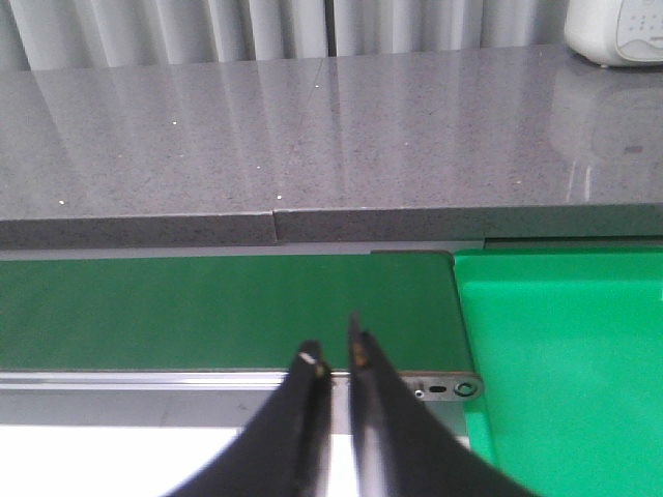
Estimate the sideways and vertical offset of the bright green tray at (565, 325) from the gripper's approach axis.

22.5 cm right, 18.6 cm down

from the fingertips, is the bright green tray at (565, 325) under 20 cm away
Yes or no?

no

